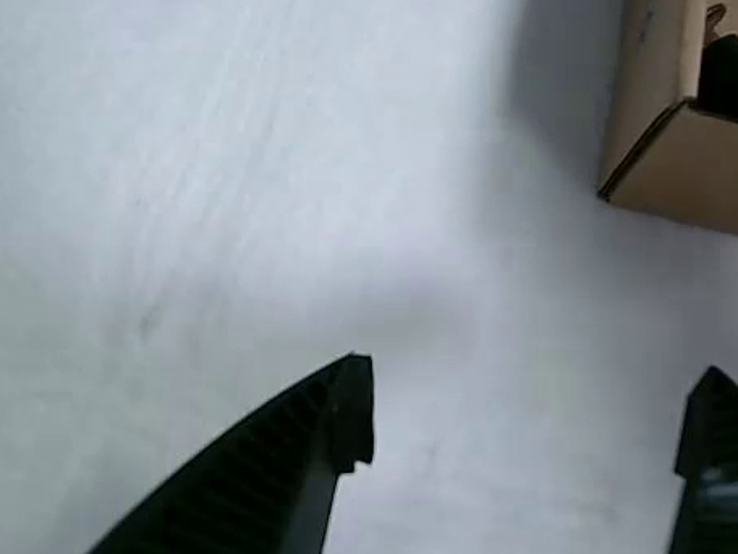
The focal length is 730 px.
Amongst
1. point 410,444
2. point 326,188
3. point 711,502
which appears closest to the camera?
point 711,502

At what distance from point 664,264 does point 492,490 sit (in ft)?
0.249

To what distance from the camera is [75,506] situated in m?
0.168

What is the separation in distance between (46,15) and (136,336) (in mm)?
100

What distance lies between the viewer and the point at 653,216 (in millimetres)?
196

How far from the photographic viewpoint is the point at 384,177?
0.198 meters

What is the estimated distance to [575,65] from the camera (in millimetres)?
213

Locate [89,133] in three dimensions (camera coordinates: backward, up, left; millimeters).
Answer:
(-200, 38, 74)

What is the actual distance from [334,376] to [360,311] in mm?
62

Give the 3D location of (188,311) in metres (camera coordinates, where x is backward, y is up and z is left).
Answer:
(-0.184, -0.009, 0.045)

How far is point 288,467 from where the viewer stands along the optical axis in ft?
0.343

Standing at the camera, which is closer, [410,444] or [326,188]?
[410,444]

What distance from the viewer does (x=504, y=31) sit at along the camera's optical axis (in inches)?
8.50

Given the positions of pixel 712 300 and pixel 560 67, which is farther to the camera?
pixel 560 67

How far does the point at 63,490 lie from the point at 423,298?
0.094m

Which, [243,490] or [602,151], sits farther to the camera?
[602,151]

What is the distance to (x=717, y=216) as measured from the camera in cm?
18.5

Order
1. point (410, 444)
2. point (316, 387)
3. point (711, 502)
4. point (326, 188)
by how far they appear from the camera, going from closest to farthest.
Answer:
point (711, 502), point (316, 387), point (410, 444), point (326, 188)

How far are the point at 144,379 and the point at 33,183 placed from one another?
0.200ft

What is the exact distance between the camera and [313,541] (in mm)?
104

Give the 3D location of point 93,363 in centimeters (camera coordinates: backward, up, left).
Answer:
(-17.9, -2.1, 6.6)

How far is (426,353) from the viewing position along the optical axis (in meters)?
0.182

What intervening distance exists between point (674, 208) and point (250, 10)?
132 millimetres
